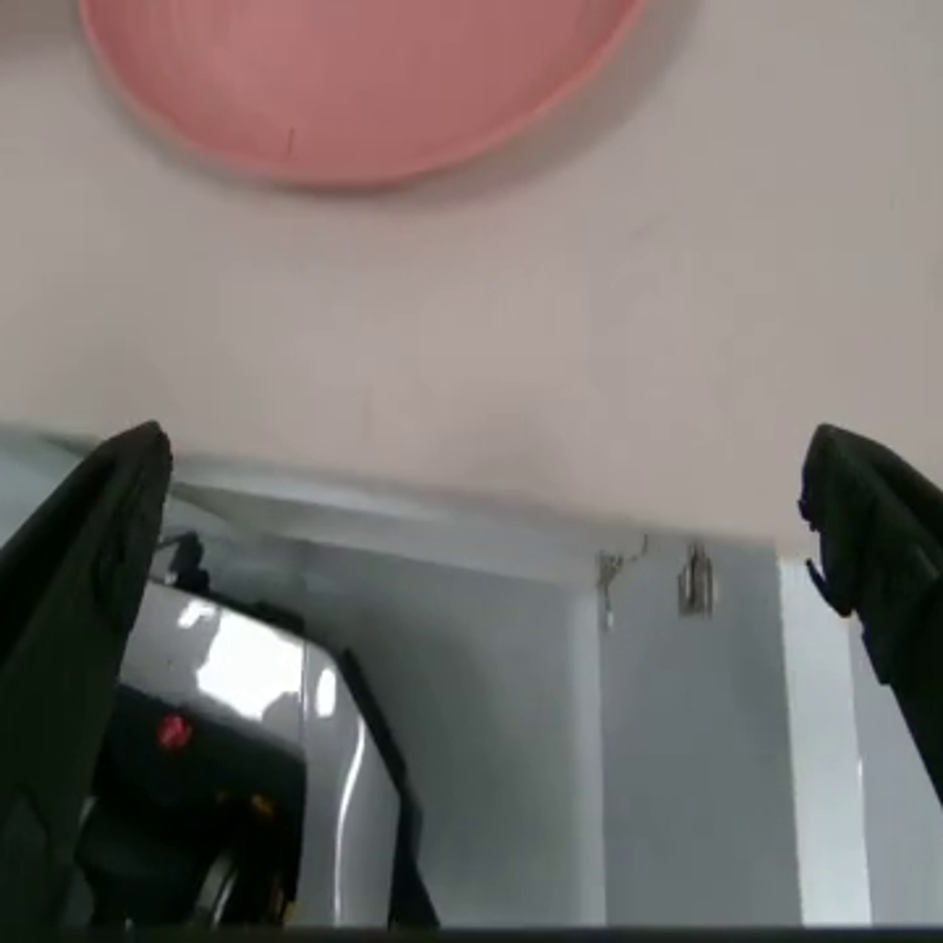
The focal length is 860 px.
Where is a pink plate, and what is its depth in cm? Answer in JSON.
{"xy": [349, 92], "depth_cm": 25.9}
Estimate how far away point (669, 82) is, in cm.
24.2
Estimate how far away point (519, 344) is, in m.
0.232
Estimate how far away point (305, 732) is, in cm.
76.5
